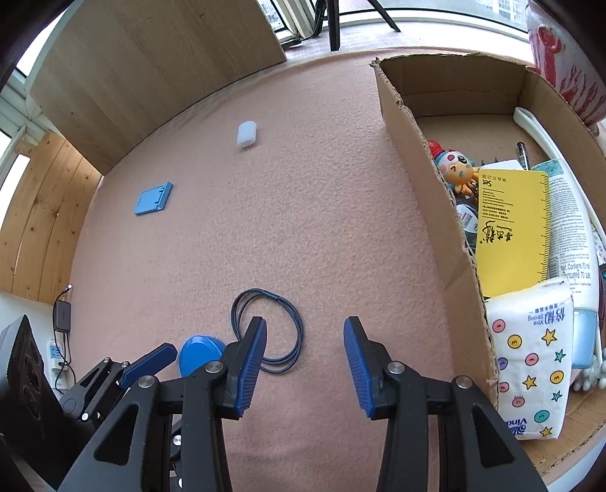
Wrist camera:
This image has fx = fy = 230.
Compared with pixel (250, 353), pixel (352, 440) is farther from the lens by 2.3 cm.
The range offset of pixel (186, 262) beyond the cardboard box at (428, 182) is 10.2 cm.
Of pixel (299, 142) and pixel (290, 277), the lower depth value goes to pixel (290, 277).
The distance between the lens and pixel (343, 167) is 17.1 cm.
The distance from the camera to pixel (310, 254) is 15.9 cm.
